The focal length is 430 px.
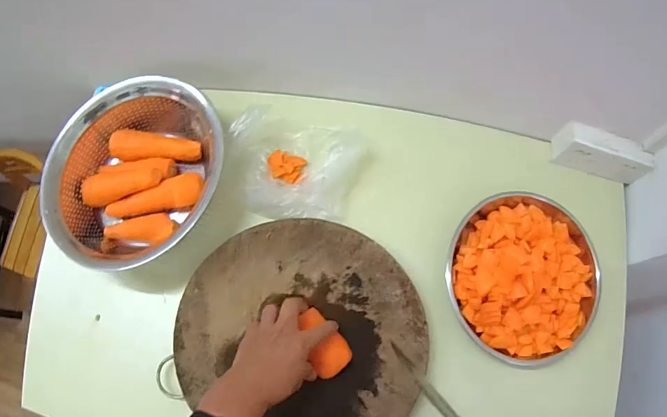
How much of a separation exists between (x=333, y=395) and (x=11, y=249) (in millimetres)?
1096

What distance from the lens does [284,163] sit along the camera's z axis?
62.5cm

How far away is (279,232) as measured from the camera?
0.567 meters

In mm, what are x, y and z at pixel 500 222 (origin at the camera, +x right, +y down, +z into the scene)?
(236, 15, 583)

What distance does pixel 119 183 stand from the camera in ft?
1.894

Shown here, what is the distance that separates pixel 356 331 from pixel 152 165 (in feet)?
1.214

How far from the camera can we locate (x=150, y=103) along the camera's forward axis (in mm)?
620

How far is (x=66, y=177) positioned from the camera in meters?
0.572

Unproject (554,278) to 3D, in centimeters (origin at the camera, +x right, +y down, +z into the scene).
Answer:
(31.8, 9.1, 55.8)

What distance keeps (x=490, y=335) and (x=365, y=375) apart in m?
0.181

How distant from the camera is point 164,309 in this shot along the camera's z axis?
1.868 feet

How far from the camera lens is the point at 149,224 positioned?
0.569 metres

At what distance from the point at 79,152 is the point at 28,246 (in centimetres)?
70.9

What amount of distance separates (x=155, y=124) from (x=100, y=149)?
0.099 metres

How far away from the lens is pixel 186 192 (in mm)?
585

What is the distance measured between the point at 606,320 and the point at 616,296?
49mm

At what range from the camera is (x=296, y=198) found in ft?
1.921

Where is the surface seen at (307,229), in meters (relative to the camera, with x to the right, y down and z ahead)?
(-0.034, 0.027, 0.569)
